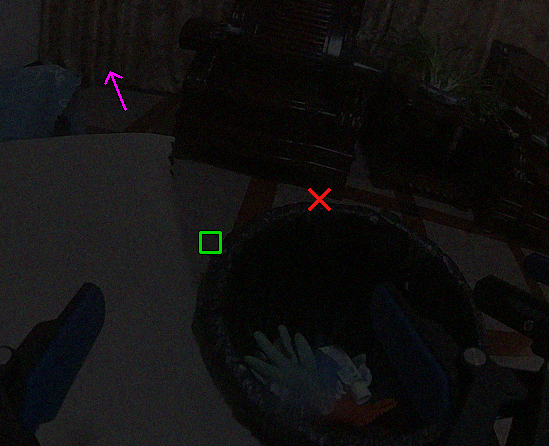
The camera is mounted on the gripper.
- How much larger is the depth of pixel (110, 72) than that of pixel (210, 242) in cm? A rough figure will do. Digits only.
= 91
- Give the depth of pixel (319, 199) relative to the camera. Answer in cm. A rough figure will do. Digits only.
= 147
